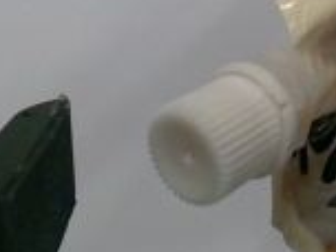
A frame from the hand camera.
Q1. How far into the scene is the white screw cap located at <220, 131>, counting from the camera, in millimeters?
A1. 77

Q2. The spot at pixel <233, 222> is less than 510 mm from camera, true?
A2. yep

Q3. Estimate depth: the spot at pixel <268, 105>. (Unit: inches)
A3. 3.2

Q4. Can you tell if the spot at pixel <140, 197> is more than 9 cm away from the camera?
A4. yep

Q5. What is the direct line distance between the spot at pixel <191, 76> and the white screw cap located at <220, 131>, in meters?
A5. 0.191

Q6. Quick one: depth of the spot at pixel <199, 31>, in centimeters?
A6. 28.2

